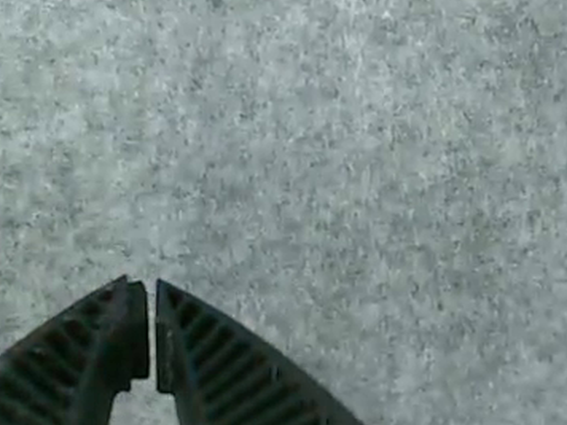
If I'm looking through this camera, how far away is the surface at 241,333? In cm, please. No need to be exact.
Answer:
11 cm
what depth is the surface at 312,217 at
In cm, please. No need to be exact.
Answer:
17 cm
I'd like the distance from the camera to the surface at 31,15. In cm, please. No need to be exact.
Answer:
17 cm
Find the distance between the surface at 228,31 and the camera. In cm, please. No need to be exact.
Answer:
17 cm
what depth is the surface at 27,126 at
In cm, please. No need to be exact.
Answer:
16 cm
What is the depth value of the surface at 249,333? In cm, please. No need to be exact.
Answer:
11 cm
